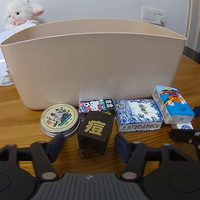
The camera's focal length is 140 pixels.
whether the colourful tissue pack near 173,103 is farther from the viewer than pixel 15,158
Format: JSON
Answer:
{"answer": true}
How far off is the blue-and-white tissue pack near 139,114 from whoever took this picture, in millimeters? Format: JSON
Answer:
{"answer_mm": 181}
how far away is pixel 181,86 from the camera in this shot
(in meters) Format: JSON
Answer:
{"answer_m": 0.288}
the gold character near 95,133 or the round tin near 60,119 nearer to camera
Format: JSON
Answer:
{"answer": "gold character"}
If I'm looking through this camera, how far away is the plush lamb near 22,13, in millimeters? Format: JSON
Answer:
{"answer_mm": 367}
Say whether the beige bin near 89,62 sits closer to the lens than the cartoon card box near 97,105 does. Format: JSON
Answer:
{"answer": true}
